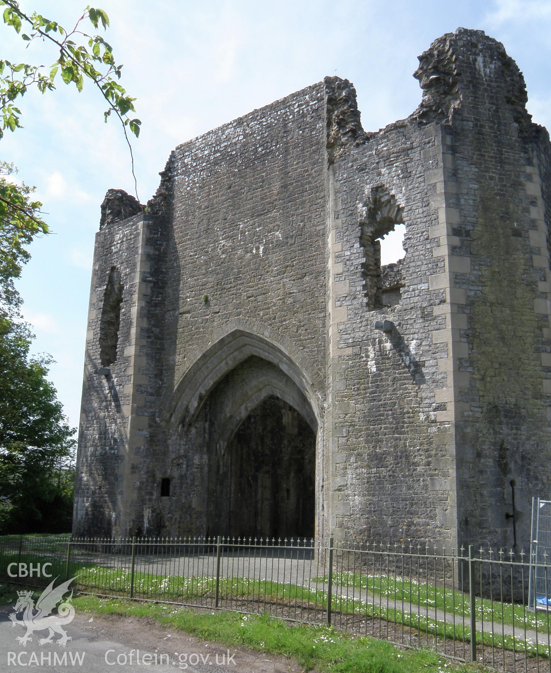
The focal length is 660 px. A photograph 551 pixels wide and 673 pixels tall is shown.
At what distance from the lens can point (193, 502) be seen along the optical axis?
14.7 meters

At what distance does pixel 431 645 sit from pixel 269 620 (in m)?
1.82

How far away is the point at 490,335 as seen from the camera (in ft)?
34.1

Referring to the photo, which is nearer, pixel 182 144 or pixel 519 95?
pixel 519 95

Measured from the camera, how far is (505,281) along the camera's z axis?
10750 millimetres

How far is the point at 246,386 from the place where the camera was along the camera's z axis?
14984 millimetres

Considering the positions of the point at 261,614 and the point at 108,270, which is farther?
the point at 108,270

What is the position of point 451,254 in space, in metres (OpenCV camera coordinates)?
(2.82, -1.31, 10.59)

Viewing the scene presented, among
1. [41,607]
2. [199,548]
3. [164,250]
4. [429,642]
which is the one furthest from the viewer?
[164,250]

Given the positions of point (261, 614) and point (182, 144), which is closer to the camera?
point (261, 614)

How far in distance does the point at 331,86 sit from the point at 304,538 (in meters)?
11.1

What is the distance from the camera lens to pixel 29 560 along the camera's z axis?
38.9 ft

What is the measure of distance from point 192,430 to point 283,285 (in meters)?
4.15

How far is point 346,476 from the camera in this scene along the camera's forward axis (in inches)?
429

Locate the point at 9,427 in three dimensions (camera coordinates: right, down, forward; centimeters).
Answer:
(-956, 326, 2375)

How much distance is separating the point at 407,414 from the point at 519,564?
451 cm

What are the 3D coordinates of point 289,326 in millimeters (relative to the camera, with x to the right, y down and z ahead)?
(278, -199, 12938)

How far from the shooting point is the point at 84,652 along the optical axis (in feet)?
22.5

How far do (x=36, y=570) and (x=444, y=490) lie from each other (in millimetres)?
6886

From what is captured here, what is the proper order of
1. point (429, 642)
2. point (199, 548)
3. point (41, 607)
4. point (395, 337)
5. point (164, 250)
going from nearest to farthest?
point (429, 642) < point (41, 607) < point (395, 337) < point (199, 548) < point (164, 250)

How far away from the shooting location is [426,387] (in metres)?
10.3

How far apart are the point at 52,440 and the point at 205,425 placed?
489 inches

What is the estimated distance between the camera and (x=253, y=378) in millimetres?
14852
